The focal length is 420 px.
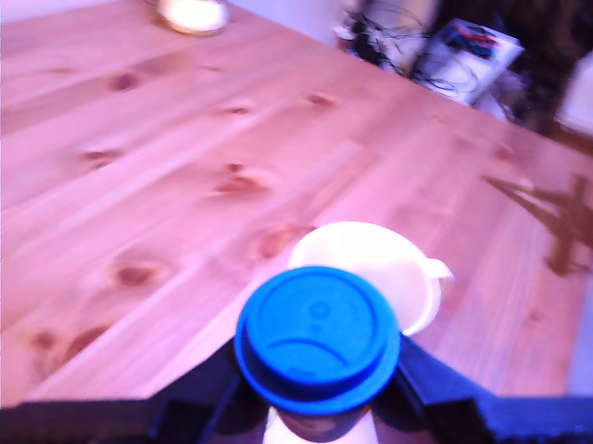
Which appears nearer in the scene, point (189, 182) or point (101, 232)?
point (101, 232)

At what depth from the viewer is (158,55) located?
1.796 ft

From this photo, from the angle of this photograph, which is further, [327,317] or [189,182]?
[189,182]

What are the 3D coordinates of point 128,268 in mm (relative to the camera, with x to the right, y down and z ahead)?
(-127, 32, 313)

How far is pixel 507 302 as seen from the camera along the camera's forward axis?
0.344 metres

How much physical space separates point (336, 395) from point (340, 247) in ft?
0.626

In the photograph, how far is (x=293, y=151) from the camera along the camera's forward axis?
447 mm

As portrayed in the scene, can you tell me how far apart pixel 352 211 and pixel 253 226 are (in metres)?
0.097

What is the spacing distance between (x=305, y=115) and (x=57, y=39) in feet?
1.098

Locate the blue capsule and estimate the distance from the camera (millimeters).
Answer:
(317, 338), 88 millimeters

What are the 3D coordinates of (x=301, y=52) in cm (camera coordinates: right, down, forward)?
(0.4, -25.7, 62.1)

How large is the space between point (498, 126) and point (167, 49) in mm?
451

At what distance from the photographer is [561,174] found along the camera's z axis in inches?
19.44

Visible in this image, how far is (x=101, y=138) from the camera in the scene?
0.413 metres

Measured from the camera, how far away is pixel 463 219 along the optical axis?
41.0cm

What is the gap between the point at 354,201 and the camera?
1.331ft

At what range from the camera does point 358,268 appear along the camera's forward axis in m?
0.283

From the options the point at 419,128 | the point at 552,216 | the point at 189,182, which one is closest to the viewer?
the point at 189,182
